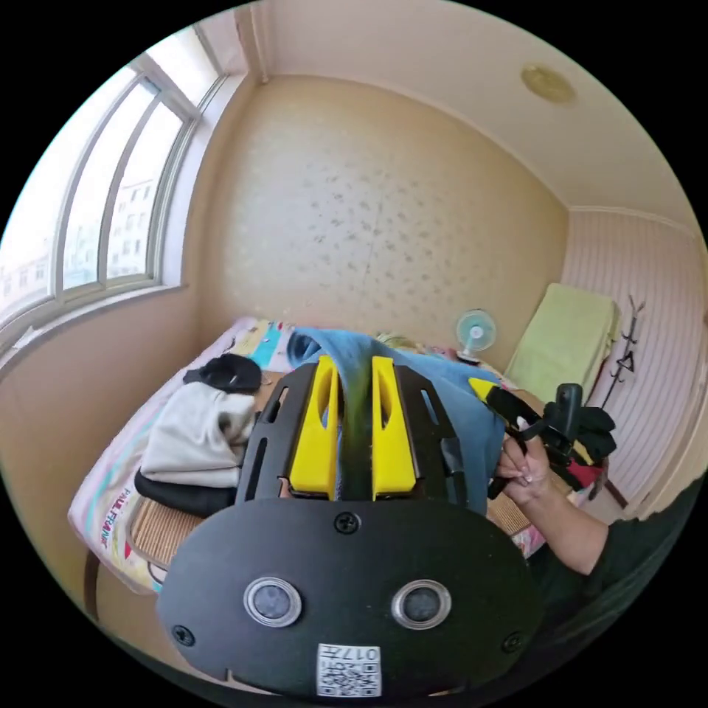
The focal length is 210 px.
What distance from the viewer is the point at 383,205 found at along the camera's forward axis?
4.387 feet

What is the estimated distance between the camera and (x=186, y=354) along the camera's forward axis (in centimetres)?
138.5

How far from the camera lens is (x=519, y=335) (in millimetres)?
1995

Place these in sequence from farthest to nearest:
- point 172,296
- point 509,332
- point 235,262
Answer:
point 509,332, point 235,262, point 172,296

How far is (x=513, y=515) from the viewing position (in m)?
0.435

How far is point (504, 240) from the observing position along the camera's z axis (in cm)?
152.6

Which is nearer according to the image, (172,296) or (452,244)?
(172,296)

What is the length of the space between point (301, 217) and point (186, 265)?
93.3 cm

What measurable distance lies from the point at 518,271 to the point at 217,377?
2.662 meters

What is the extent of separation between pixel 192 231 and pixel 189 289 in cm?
44.8

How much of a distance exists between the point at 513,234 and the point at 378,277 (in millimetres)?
1539

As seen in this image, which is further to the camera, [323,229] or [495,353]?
[495,353]

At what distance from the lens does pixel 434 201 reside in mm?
1351

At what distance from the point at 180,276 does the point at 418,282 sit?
185.9 centimetres

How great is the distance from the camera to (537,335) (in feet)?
6.009

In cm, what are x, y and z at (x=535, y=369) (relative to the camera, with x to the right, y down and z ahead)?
(199.7, 8.0, 180.0)

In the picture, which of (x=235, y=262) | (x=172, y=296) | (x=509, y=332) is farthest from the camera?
(x=509, y=332)

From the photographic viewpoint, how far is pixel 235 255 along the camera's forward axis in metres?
1.355

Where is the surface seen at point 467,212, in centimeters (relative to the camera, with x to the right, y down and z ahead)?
(99.0, -132.4, 140.1)

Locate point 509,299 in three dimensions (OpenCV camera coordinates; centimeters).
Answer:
(162.5, -66.3, 178.7)

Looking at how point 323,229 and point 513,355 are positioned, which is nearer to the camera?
point 323,229

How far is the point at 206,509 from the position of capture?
30.7cm

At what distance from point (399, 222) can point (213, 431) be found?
1743 mm
